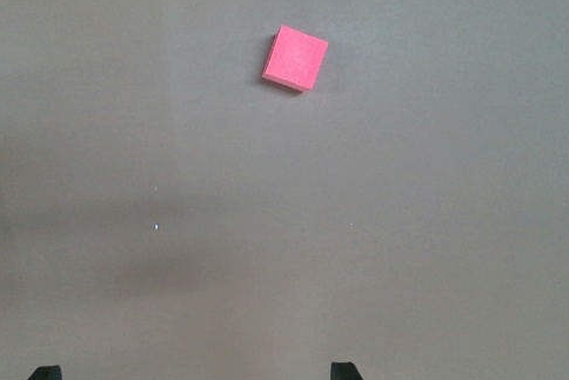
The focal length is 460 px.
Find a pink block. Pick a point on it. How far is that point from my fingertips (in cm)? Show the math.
Where the fingertips would meet: pixel (197, 372), depth ≈ 16.4 cm
Pink block: pixel (296, 57), depth ≈ 54.8 cm
Ahead = object depth - fingertip depth = 54.8 - 16.4 = 38.4 cm
Right of the fingertips ≈ 9.5 cm
Down from the fingertips ≈ -24.0 cm
Straight-line distance = √(ahead² + right² + down²) = √(38.4² + 9.5² + (-24.0)²) = 46.3 cm
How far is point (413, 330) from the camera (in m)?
0.677
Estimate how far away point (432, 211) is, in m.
0.642
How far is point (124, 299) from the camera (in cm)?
67.0
